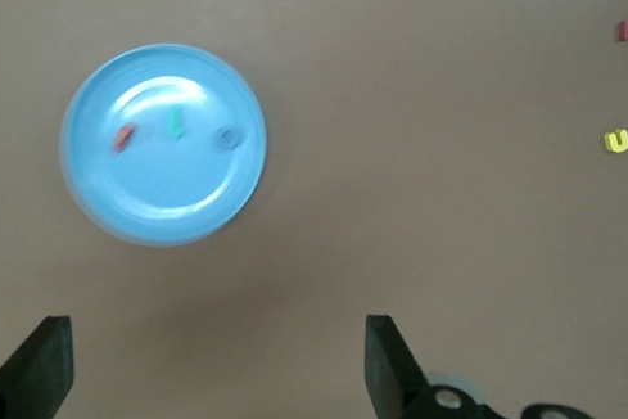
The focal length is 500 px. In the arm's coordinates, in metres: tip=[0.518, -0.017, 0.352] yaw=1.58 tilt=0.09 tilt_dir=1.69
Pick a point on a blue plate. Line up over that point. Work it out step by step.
Blue plate: at (161, 184)
Spot straight below the gripper: (212, 171)
Offset right in the picture ≈ -0.053 m
Offset up in the picture ≈ -0.012 m
Picture right, in the arm's axes = (cos(yaw), sin(yaw)) = (cos(1.58), sin(1.58)) = (-0.009, 1.000)
Picture up, in the arm's axes = (-sin(yaw), cos(yaw)) = (-1.000, -0.009)
Move = offset right × picture right + offset up × picture up = -0.053 × (-0.009, 1.000) + (-0.012) × (-1.000, -0.009) = (0.012, -0.053) m
New position = tip + move = (0.518, -0.017) + (0.012, -0.053) = (0.530, -0.070) m
Length of the move = √(0.012² + (-0.053)²) = 0.054 m
Lined up to begin with (within 0.02 m)? 0.054 ≥ 0.02, so no
